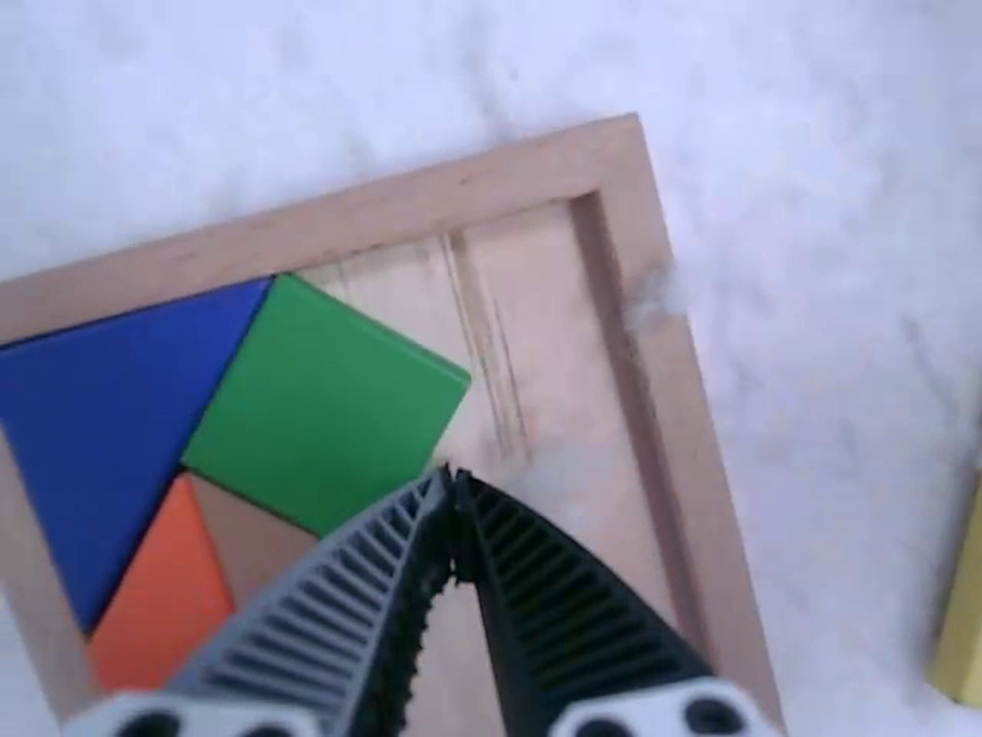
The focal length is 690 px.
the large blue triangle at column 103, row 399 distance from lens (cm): 11.1
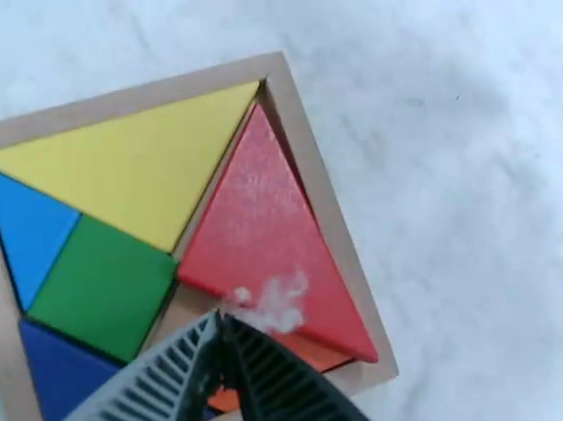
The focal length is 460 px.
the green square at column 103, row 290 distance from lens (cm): 14.9
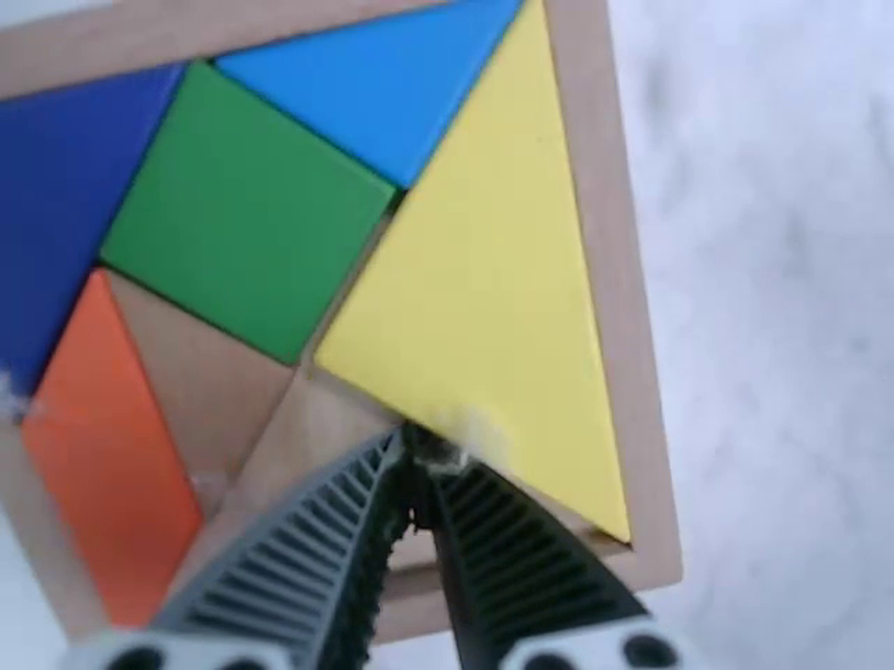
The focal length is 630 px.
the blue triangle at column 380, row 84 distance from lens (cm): 9.8
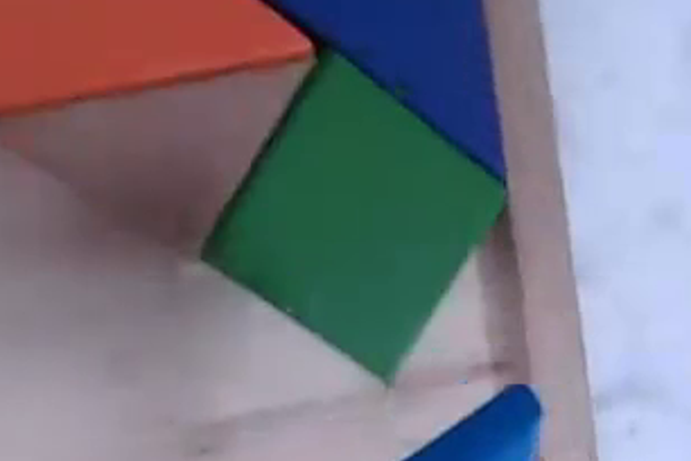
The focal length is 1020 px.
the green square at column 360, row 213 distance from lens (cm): 15.2
